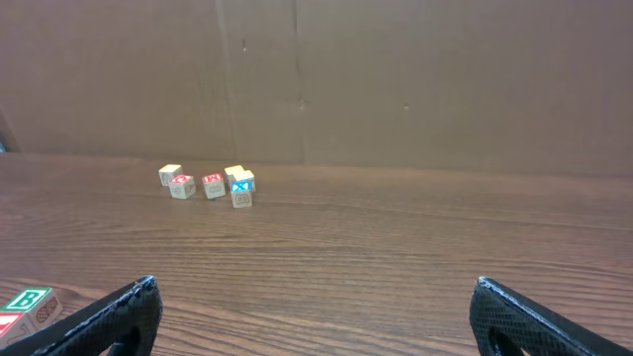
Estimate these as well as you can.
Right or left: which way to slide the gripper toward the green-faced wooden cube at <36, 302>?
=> left
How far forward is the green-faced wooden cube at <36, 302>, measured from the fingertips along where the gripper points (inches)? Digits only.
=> 6.1
